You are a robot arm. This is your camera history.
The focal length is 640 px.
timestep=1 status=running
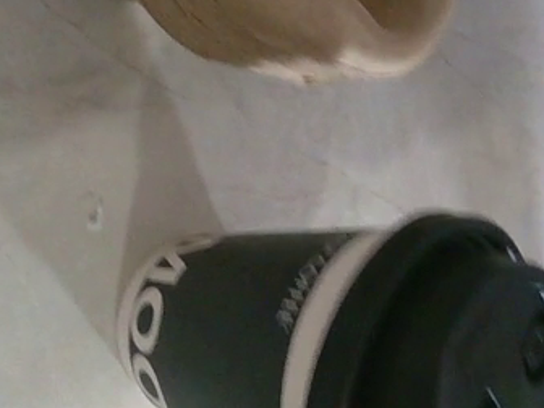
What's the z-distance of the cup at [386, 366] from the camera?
12.6 centimetres

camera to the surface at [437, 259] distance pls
13.7 centimetres

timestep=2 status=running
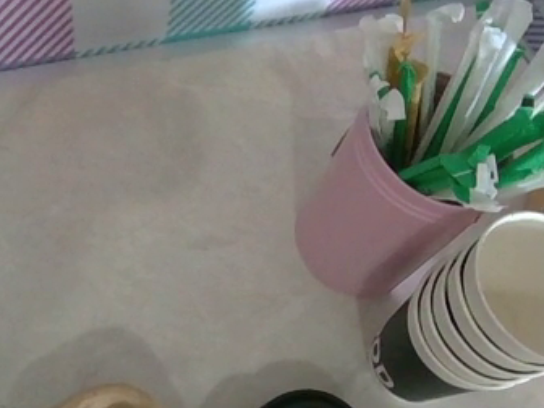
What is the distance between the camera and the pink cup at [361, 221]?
43.3 centimetres

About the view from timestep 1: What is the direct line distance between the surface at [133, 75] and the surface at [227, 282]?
8.4 centimetres

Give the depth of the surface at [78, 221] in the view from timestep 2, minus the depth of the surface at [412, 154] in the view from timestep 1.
17.0 centimetres

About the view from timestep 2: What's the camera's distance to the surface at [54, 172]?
50.3 centimetres

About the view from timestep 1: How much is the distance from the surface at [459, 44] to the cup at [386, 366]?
25.5 centimetres

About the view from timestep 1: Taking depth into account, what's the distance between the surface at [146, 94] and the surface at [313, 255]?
9.5 centimetres

